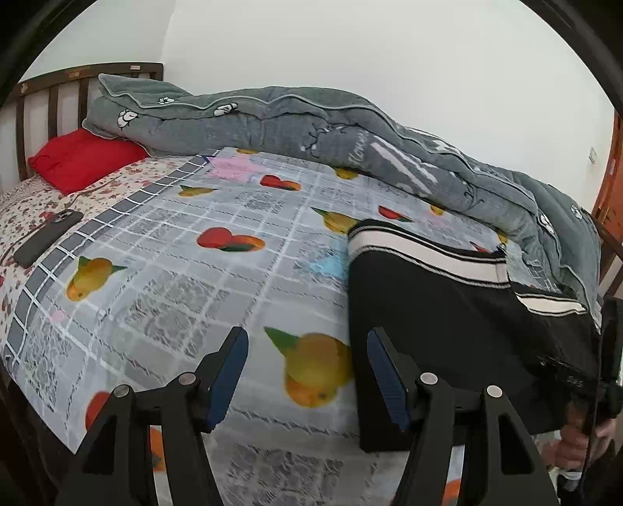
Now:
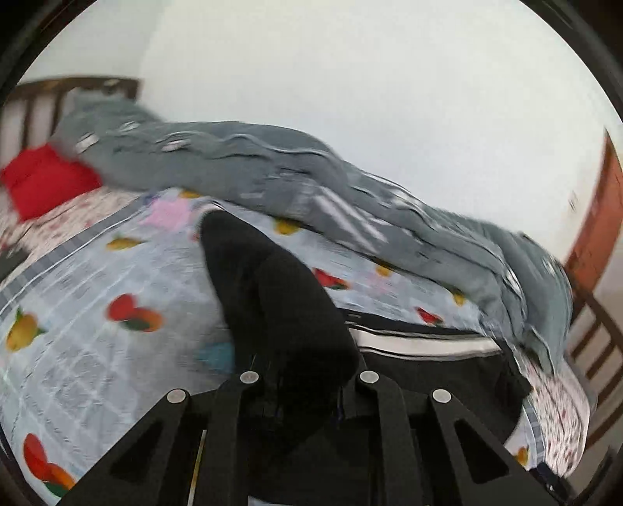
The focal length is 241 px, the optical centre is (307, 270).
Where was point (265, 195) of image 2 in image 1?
[320, 147]
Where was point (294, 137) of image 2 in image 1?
[338, 95]
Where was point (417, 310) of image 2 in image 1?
[472, 244]
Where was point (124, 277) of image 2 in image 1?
[205, 215]
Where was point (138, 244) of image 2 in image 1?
[210, 191]
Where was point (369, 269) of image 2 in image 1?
[425, 208]
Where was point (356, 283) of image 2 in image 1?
[418, 219]
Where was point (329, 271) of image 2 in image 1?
[393, 208]
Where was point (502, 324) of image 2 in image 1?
[542, 263]
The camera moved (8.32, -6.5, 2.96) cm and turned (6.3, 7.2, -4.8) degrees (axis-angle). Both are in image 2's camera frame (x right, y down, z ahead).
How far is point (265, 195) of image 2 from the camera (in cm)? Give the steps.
Match in image 1: (320, 147)
Lens distortion: too large to triangulate
Depth by eye ~ 51.0 cm
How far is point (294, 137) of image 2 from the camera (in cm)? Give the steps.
Match in image 1: (338, 95)
Lens distortion: too large to triangulate
Depth by eye ~ 52.4 cm
